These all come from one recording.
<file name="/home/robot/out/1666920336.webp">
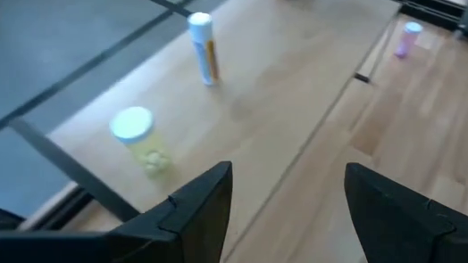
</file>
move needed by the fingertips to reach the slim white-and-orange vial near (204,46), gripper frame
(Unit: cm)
left by 7 centimeters, up by 3 centimeters and forward by 17 centimeters

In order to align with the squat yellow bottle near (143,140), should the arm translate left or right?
left

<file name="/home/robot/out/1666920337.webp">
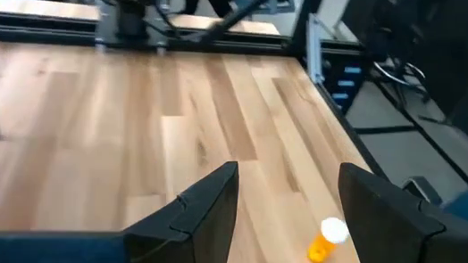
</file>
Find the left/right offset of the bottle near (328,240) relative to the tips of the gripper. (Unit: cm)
right by 5 centimeters

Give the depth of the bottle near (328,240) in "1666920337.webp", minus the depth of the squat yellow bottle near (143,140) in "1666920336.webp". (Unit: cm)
11 centimeters

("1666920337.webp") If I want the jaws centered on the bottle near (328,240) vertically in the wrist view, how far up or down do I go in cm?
down by 16 centimeters

